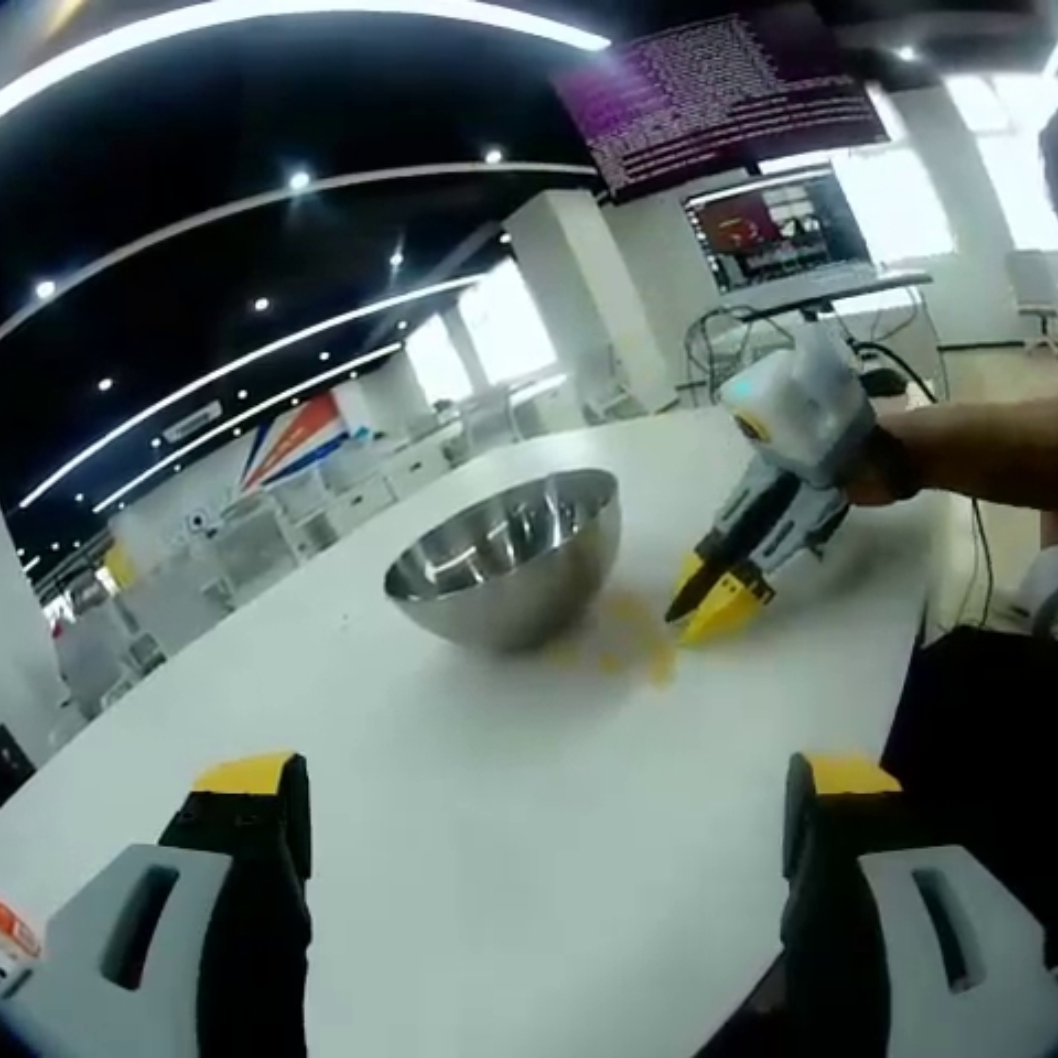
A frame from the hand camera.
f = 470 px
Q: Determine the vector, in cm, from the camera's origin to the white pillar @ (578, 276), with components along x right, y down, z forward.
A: 26.5, -228.2, 361.5
